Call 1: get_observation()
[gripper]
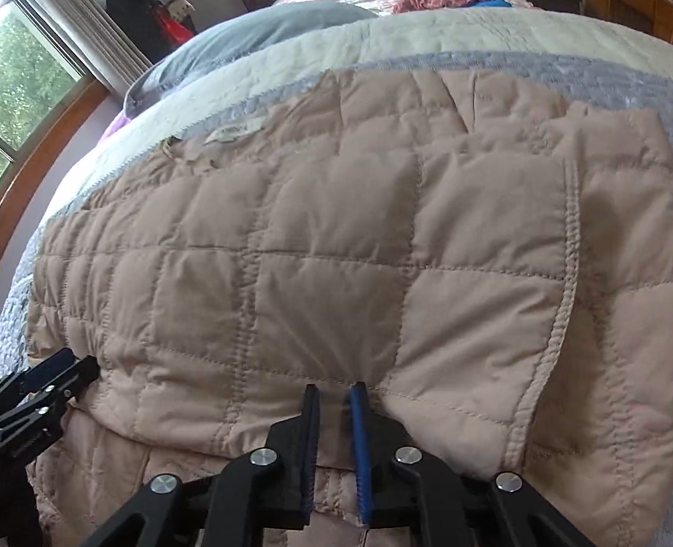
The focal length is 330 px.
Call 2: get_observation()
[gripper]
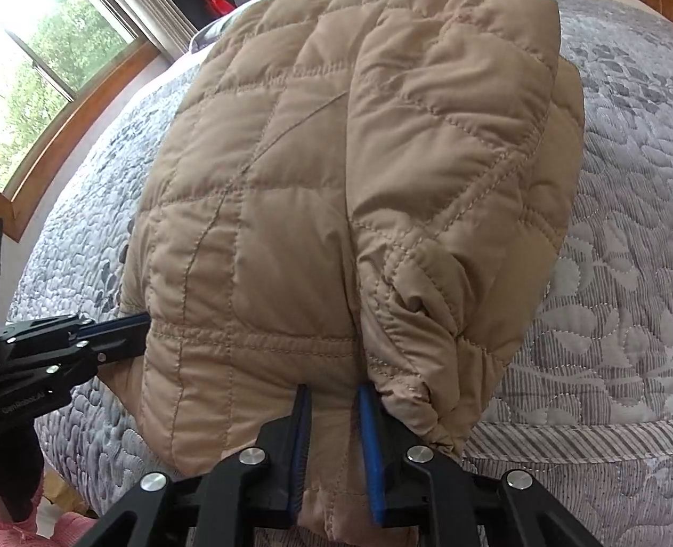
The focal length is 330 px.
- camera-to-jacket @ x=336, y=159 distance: 11.2 cm
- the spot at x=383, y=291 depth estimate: 9.2 cm
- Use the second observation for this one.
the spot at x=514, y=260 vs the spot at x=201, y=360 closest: the spot at x=514, y=260
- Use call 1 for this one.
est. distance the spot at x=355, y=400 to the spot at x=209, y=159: 21.5 cm
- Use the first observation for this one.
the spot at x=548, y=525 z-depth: 4.2 cm
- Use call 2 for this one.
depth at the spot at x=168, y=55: 151.0 cm
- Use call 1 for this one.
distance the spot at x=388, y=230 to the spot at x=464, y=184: 3.4 cm
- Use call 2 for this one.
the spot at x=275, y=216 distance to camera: 11.2 cm
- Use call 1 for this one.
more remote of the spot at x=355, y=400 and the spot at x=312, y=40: the spot at x=312, y=40
